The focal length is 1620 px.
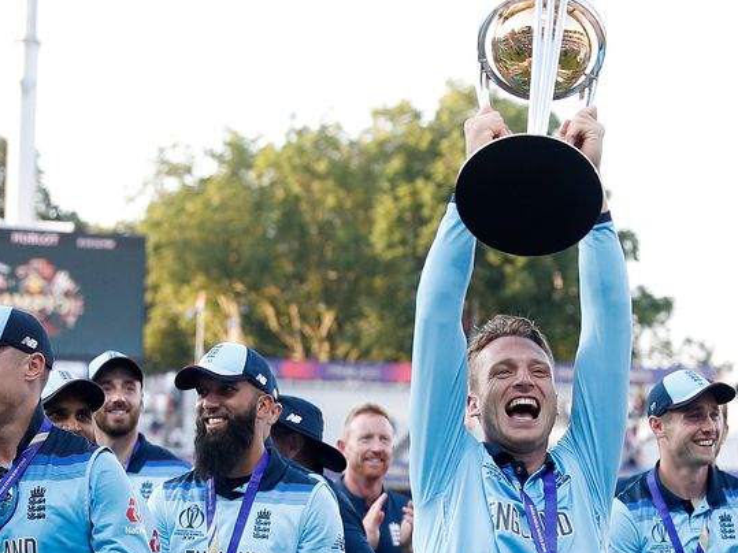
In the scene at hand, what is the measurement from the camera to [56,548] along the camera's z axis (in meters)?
5.27

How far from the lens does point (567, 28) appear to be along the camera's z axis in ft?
14.1

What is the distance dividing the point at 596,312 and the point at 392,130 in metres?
56.6

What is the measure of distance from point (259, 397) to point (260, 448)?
27 cm

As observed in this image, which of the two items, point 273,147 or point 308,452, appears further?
point 273,147

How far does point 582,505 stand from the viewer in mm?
4393

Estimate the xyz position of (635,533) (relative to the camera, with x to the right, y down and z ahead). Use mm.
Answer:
(1206, 1160, 7309)

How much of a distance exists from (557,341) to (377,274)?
26.9 ft

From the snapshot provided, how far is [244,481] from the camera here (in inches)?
267

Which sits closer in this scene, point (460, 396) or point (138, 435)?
point (460, 396)

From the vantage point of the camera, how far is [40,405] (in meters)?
5.54

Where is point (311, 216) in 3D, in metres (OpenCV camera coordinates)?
(-2.20, -2.28, 61.77)

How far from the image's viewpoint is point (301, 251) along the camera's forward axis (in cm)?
6162

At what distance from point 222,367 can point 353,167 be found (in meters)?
54.6

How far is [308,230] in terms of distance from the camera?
61430 millimetres

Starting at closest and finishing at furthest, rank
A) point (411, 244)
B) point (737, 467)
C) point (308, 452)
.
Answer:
point (308, 452), point (737, 467), point (411, 244)

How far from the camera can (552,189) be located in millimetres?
3904

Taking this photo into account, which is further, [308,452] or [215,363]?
[308,452]

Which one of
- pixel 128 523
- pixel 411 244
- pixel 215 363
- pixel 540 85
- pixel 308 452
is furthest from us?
pixel 411 244

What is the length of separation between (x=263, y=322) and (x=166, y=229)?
5.19m

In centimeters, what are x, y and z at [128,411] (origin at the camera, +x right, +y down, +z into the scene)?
(-133, 74, 890)

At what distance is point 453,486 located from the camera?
4.29 meters

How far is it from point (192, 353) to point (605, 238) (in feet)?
204
